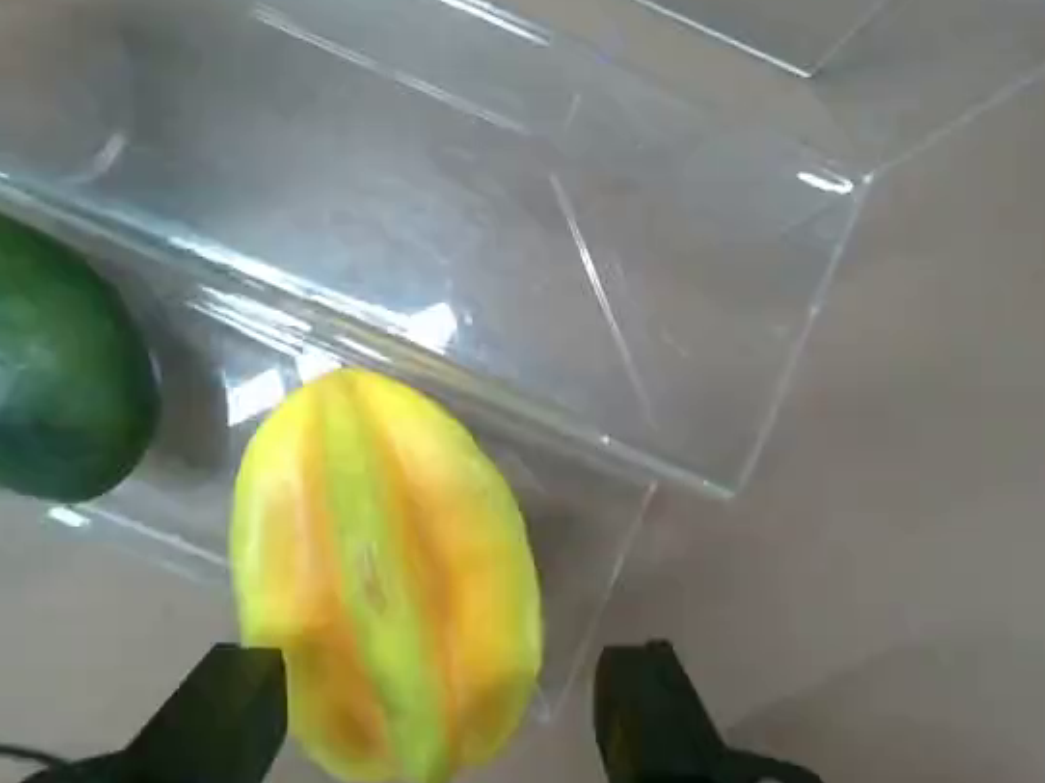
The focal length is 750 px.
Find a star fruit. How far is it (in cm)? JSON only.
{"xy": [382, 573], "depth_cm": 15.8}
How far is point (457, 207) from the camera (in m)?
0.25
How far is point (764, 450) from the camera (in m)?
0.26
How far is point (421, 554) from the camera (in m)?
0.17
